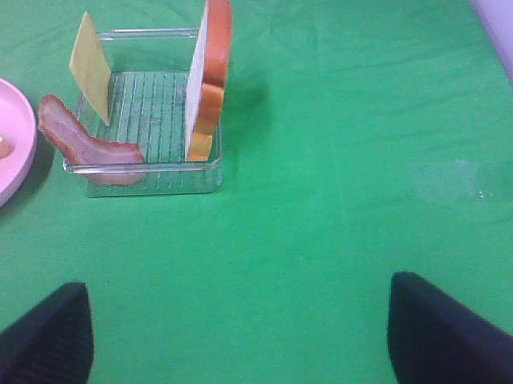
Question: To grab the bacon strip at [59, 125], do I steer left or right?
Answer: left

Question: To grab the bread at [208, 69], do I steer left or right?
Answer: left

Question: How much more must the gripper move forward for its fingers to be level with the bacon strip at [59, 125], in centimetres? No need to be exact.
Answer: 31

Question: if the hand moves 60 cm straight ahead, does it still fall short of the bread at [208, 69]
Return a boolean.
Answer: false

